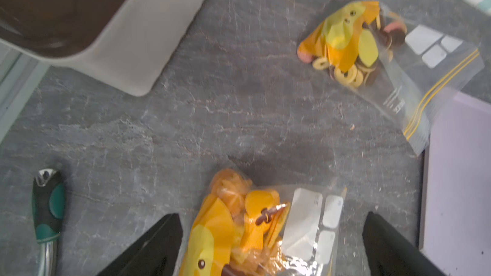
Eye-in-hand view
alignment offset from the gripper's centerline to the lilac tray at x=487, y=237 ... 14 inches right / 9 inches down
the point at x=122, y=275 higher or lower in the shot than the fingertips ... lower
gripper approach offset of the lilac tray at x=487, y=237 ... 6 inches
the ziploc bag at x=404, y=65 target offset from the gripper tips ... 7 inches right, 1 inch up and 8 inches forward
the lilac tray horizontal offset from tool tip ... 14 inches right
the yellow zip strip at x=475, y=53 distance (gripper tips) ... 13 inches
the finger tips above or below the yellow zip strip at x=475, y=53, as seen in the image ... below
